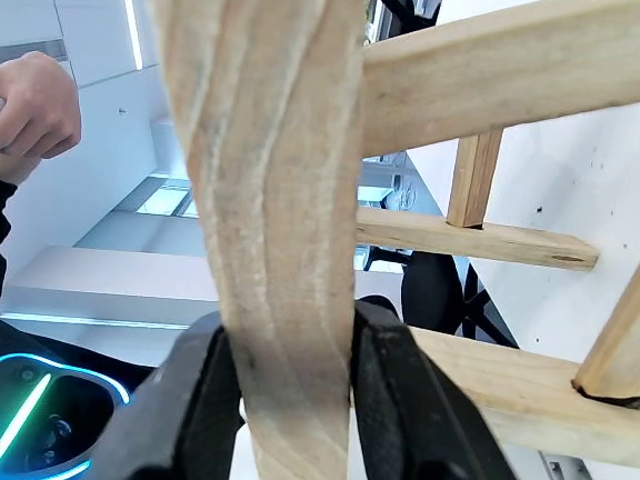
The picture puts the board located at (272, 202) at a depth of 2.7 in.
The z-distance from the camera to the surface at (270, 358) is 3.0 in.
The distance of the surface at (270, 358) from the board located at (272, 202) is about 1.4 in.
In the real scene, the surface at (259, 150) and the surface at (611, 29) are separated by 3.2 in, point to point.
The z-distance from the camera to the surface at (256, 290) is 2.8 in.
The direct distance between the surface at (256, 290) and the surface at (532, 7) works out to 3.6 in.
The surface at (197, 382) and the surface at (311, 243) sit about 1.4 in from each other.
From the viewpoint of this photo, the surface at (532, 7) is 3.3 in away.
